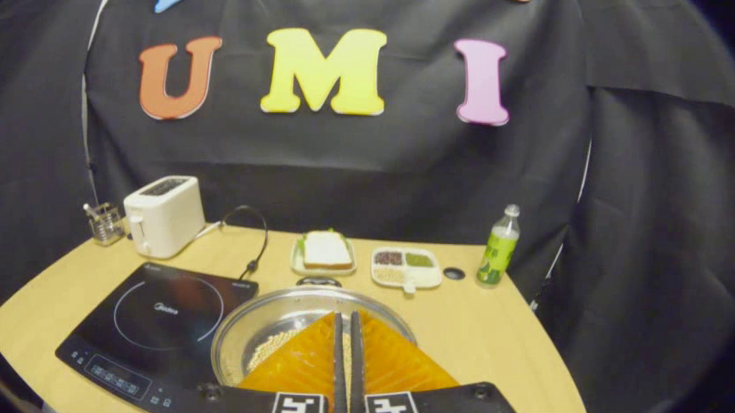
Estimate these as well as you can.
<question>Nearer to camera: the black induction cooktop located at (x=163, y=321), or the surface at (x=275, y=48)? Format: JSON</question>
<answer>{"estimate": "black induction cooktop located at (x=163, y=321)"}</answer>
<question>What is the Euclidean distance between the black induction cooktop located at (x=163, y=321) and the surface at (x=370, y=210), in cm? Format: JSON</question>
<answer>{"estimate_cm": 67.8}</answer>
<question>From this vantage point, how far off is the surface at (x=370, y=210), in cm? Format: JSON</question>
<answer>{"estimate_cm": 89.1}</answer>
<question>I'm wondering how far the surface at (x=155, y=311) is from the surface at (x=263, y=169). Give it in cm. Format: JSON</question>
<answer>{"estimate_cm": 58.3}</answer>
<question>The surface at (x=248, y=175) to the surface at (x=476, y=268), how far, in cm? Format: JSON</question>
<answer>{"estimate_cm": 72.0}</answer>
